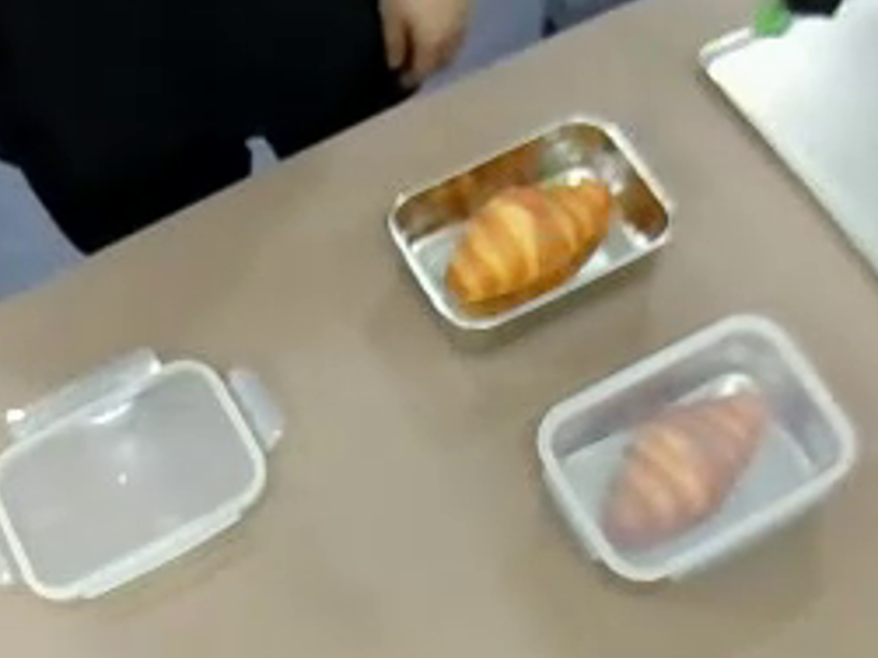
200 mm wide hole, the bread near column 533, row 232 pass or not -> yes
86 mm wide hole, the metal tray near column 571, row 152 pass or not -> no
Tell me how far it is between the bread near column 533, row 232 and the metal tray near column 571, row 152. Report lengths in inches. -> 3.8 in
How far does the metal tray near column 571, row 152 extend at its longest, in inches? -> 7.4 in
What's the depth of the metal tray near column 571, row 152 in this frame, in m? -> 0.918 m
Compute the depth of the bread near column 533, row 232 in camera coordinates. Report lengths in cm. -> 87.1 cm
